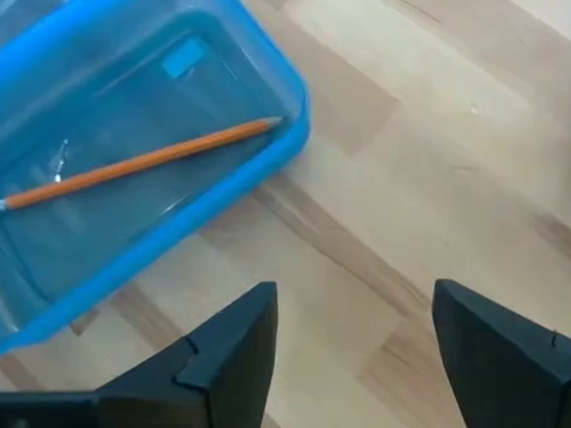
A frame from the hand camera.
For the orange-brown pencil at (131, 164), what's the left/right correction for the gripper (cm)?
Left: 12 centimetres
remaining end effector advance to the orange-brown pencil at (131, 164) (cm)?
15 centimetres
